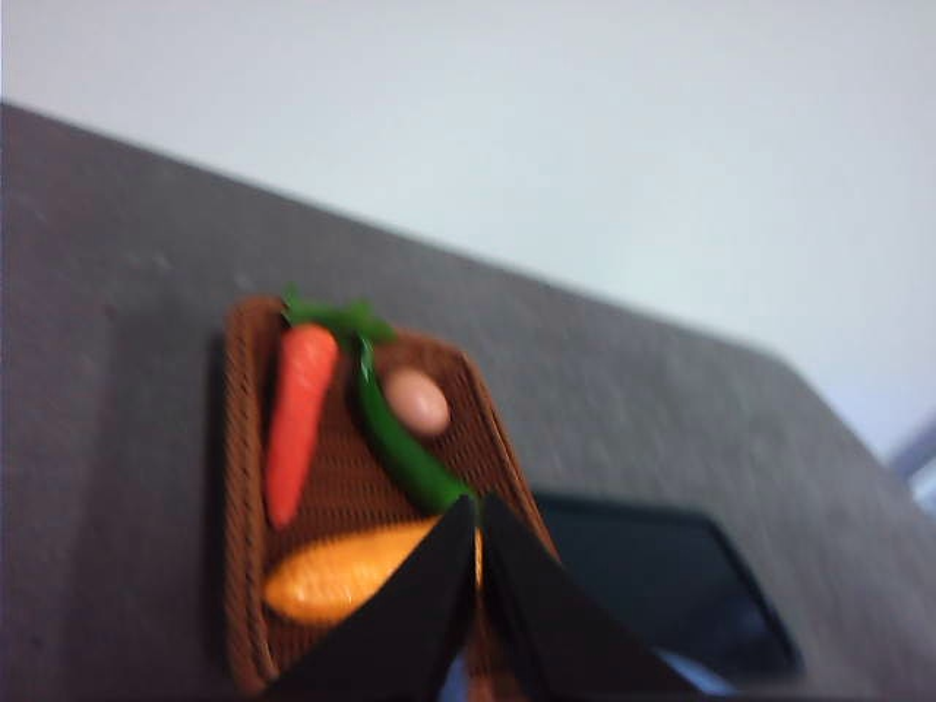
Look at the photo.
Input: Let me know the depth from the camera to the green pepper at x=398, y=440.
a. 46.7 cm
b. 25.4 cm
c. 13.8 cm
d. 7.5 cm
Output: a
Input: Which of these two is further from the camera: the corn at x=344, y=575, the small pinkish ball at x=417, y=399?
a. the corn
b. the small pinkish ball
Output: b
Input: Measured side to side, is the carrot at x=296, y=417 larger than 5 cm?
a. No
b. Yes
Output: a
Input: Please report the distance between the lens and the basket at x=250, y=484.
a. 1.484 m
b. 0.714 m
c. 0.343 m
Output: c
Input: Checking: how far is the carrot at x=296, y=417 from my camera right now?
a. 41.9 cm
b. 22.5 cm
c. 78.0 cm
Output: a
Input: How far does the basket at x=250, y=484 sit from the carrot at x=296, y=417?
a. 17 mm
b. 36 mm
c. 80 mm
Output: c
